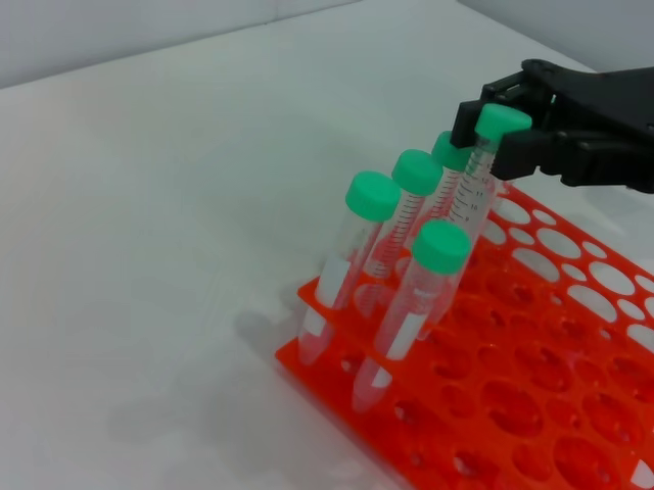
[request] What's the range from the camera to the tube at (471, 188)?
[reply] 0.288 metres
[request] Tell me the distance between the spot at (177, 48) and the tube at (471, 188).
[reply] 0.343 metres
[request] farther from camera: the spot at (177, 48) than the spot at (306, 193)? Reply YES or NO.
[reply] YES
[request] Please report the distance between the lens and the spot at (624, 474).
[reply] 0.277 metres
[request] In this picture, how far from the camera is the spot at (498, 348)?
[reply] 0.303 metres
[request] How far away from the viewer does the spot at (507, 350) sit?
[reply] 0.304 metres
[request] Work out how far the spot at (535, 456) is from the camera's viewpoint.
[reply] 0.258 metres
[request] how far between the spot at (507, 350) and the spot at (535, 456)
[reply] 0.058 metres
